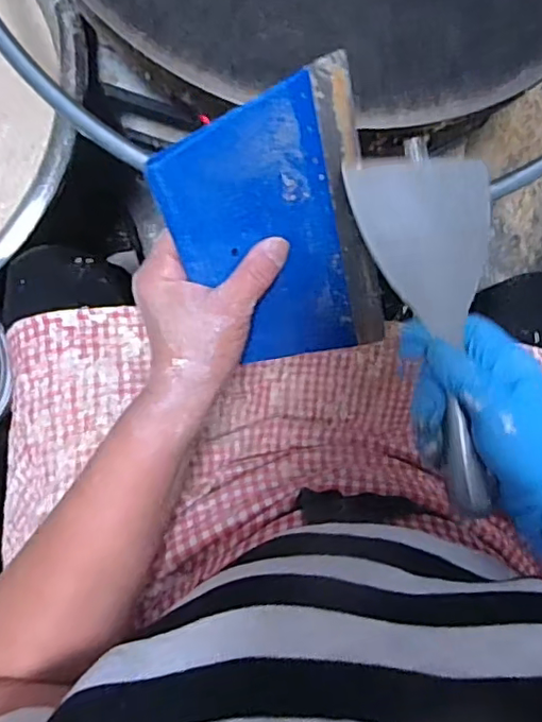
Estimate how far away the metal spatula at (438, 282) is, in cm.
36.8
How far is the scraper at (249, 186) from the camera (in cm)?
37.5
